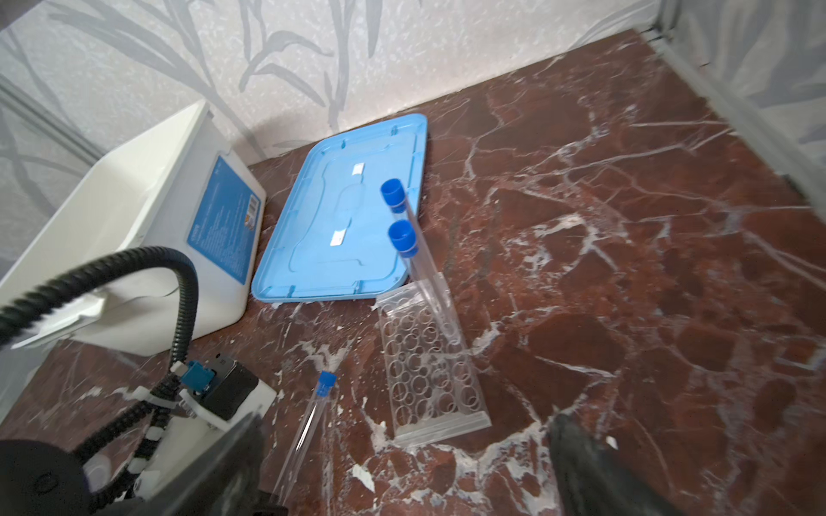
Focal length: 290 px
Swinging the camera right or left: which one points it more at the white bin near (170, 190)?
left
Is the horizontal gap from the white bin near (170, 190) to the right edge bigger than half the image width?
yes
If the items were listed from top to bottom as they appear in the image, would the lid near (331, 256) come before the tube near (316, 405)?
yes
